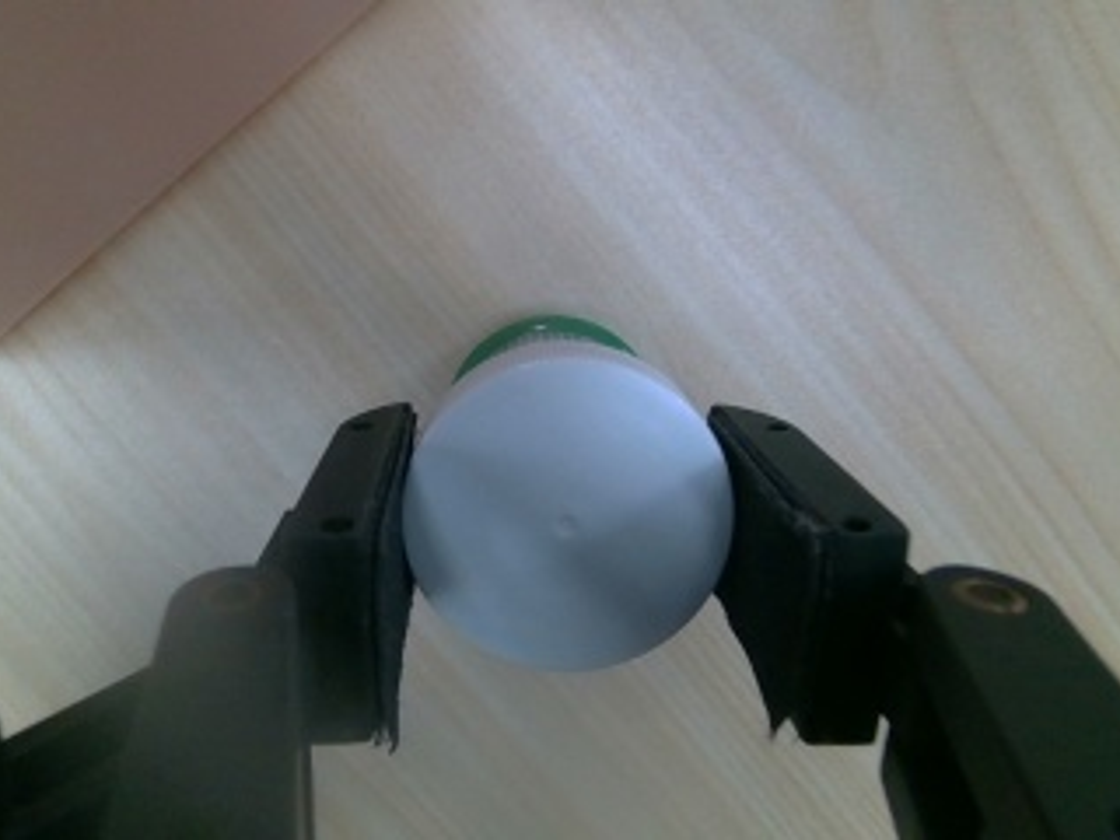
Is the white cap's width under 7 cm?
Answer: Yes
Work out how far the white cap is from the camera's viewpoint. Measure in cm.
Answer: 8.5 cm
